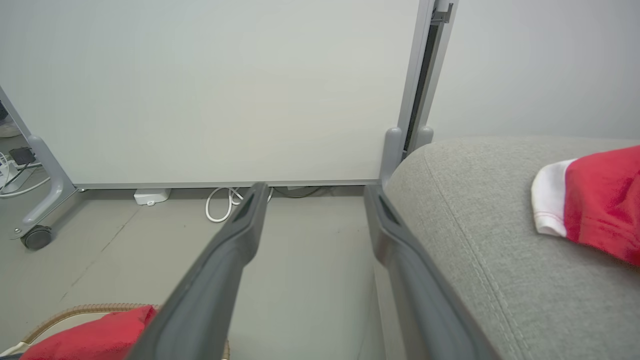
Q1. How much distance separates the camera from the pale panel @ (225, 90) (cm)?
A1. approximately 55.2 cm

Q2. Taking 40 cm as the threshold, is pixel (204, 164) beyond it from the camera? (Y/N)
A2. Y

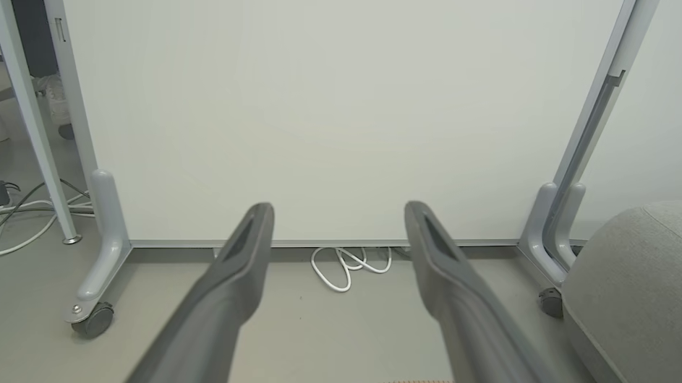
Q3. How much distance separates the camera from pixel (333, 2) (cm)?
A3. approximately 57.5 cm

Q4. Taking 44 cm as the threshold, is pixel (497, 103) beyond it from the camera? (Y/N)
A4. Y

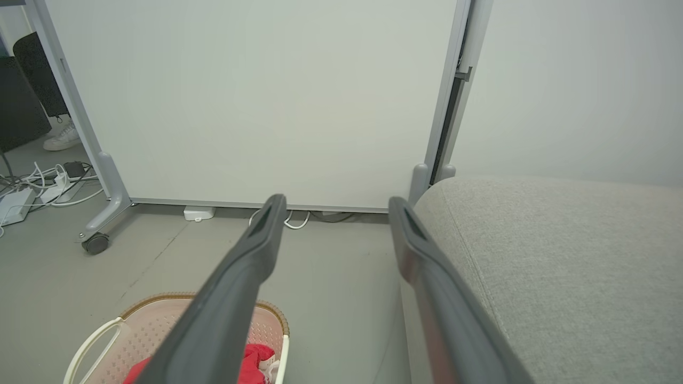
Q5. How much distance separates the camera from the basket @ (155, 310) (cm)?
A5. approximately 45.8 cm

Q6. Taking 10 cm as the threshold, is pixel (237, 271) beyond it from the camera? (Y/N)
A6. N

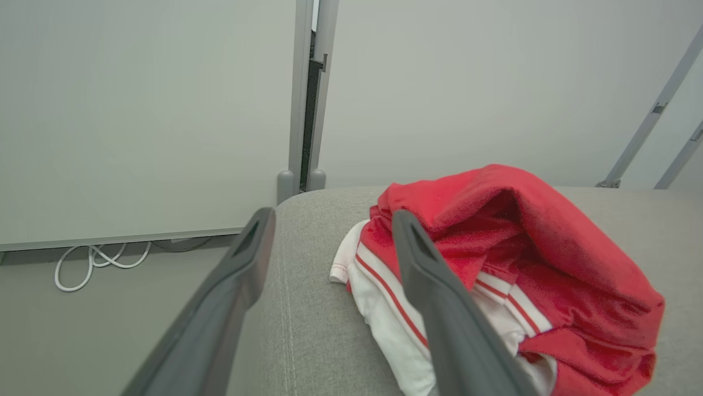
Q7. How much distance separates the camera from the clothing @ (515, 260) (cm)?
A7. approximately 21.2 cm

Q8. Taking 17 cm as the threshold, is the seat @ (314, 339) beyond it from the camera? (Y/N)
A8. Y

